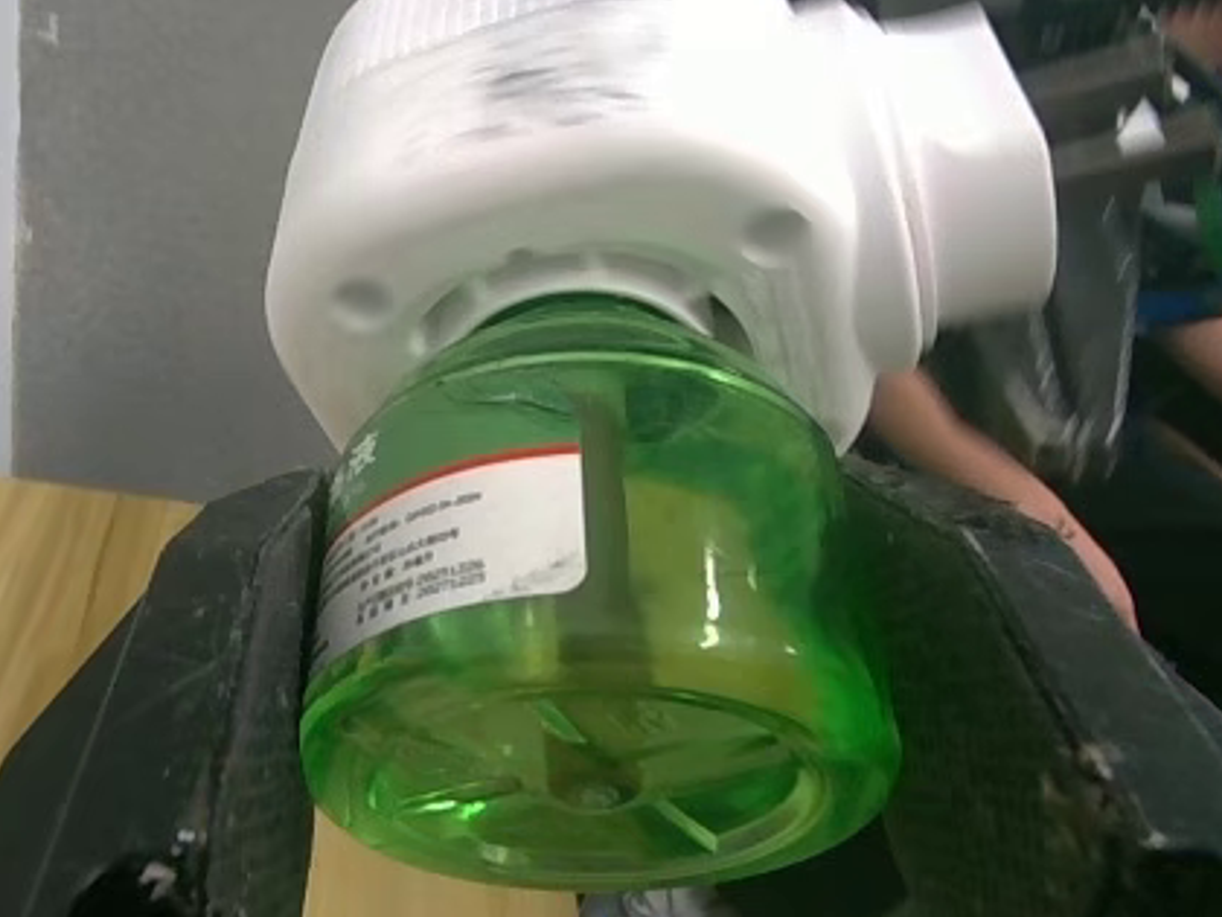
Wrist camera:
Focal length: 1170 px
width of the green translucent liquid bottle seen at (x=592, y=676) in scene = 37 mm.
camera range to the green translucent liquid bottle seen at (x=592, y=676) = 69 mm.
